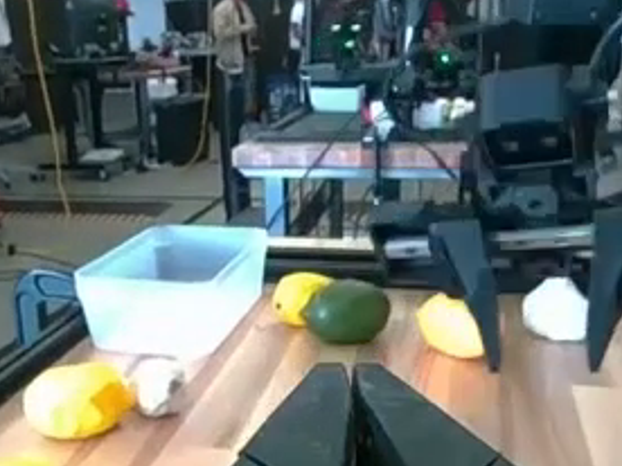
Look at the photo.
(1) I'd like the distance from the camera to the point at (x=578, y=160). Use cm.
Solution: Approximately 38.3 cm.
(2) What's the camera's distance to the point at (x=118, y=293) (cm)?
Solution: Approximately 60.9 cm.
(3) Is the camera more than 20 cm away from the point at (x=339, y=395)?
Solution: No.
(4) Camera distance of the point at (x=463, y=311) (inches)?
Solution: Approximately 22.8 in.
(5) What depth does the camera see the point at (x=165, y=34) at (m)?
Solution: Approximately 5.386 m.
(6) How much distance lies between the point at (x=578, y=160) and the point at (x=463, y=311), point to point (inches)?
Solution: Approximately 8.7 in.
